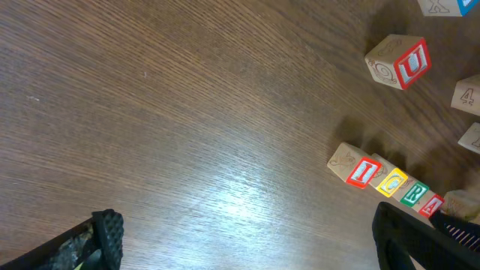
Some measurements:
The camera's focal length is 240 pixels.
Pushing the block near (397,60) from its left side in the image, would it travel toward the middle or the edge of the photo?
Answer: the edge
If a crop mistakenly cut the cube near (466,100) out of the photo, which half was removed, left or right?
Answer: right
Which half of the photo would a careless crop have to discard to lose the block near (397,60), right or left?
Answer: right
